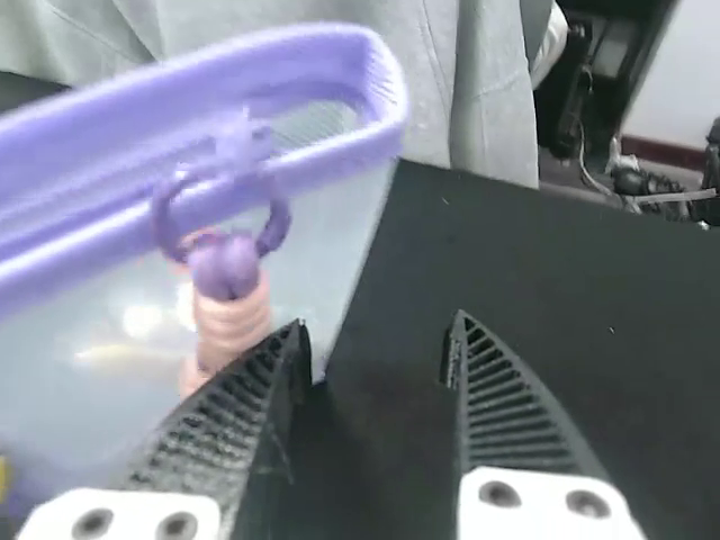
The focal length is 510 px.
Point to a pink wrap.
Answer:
(232, 322)

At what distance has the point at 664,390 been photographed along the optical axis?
28.2cm

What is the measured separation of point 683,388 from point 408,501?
0.17 metres

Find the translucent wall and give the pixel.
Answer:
[114,314]

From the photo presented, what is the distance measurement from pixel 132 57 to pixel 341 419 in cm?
41.6

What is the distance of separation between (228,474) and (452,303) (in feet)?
0.86

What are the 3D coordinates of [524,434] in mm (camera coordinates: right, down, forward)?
(34, 34, 102)

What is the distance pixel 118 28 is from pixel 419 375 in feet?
1.41

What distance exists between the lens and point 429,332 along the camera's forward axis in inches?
12.42

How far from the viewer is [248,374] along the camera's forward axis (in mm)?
107

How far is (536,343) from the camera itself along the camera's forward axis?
306 mm

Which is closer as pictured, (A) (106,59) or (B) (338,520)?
(B) (338,520)

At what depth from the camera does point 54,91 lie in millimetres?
534

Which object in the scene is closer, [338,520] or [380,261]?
[338,520]

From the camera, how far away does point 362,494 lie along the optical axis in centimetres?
24.8

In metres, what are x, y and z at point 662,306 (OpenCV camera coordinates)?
(0.194, 0.028, 0.323)

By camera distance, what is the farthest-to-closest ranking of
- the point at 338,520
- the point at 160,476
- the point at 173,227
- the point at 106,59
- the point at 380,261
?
1. the point at 106,59
2. the point at 380,261
3. the point at 338,520
4. the point at 173,227
5. the point at 160,476

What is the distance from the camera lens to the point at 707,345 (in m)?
0.30

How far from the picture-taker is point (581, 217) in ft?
1.25
